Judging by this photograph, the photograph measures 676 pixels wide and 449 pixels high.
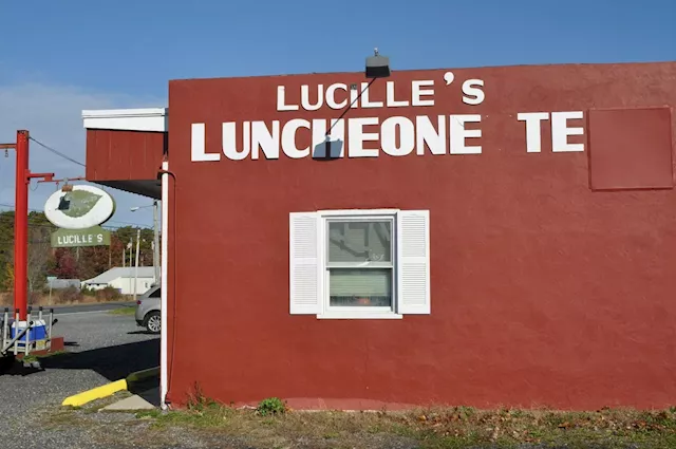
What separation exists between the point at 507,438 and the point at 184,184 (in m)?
4.74

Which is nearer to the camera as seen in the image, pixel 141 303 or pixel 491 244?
pixel 491 244

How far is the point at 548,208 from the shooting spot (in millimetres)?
8367

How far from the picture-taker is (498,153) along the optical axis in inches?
334

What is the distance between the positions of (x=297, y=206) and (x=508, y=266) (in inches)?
100

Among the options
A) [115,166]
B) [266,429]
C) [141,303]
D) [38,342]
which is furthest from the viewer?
[141,303]

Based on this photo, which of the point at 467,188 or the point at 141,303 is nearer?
the point at 467,188

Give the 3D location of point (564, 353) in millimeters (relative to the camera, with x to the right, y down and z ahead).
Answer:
(2545, 1447, 8258)

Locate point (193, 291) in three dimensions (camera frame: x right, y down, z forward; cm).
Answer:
(-174, 80, 888)

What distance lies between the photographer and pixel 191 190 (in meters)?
8.98

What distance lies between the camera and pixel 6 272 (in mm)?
64188

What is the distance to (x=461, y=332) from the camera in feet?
27.5

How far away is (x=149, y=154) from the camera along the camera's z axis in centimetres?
961

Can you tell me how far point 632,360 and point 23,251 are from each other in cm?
1076

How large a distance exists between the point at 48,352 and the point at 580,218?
964cm

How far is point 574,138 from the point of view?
839 centimetres

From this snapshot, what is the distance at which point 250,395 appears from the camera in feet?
28.5

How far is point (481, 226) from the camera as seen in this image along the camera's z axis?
27.7ft

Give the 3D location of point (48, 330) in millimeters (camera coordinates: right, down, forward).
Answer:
(-5303, 1932, 13445)

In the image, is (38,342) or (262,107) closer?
(262,107)

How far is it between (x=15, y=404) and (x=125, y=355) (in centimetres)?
581

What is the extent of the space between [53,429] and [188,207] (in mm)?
2945

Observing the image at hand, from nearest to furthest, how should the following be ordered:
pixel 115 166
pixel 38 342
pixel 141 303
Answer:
pixel 115 166, pixel 38 342, pixel 141 303
